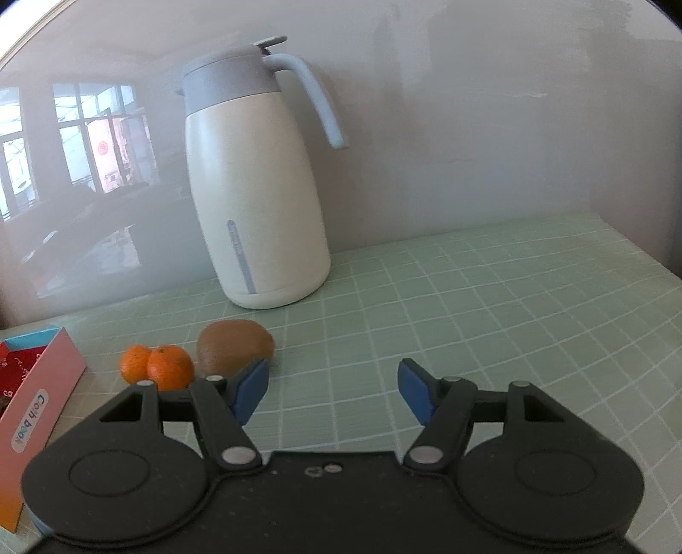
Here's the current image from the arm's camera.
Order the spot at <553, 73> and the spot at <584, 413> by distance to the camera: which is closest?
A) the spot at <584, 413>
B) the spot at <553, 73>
A

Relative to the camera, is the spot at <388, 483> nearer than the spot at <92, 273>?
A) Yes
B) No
A

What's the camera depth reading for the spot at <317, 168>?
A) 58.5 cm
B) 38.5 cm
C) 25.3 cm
B

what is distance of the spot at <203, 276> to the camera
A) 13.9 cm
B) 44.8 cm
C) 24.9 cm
B

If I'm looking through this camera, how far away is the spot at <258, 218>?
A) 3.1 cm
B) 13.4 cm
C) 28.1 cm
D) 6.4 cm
C

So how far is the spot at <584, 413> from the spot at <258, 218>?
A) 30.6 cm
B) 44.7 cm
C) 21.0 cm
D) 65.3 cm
A

